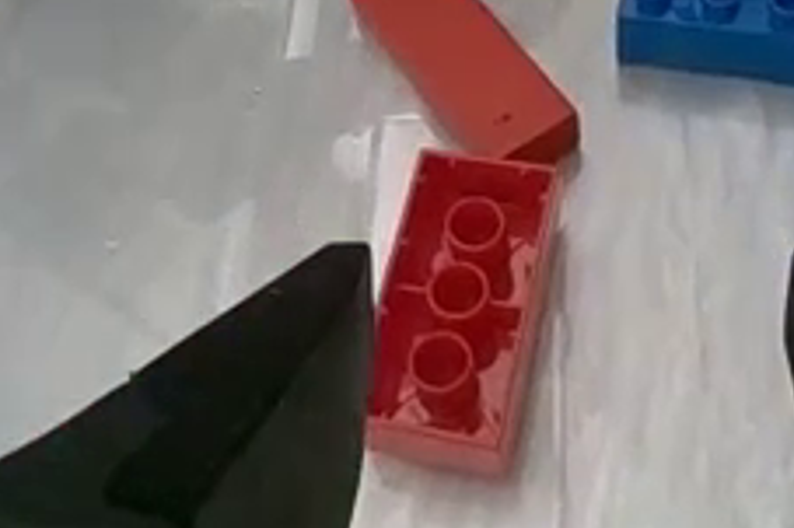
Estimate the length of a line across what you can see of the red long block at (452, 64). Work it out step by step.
Physical span ≈ 2.5 cm
Edge pixels: (421, 92), (497, 26)
Span in the image = sqrt((497 - 421)^2 + (92 - 26)^2) = 101 px
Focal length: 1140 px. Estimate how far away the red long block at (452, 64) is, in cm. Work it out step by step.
Depth = focal length * physical span / span in the image = 1140 * 2.5 / 101 = 28.2 cm
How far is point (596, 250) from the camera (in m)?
0.26
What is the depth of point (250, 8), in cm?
31.8
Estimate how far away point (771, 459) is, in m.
0.23
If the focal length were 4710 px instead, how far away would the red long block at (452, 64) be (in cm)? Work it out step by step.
Depth = focal length * physical span / span in the image = 4710 * 2.5 / 101 = 116.6 cm
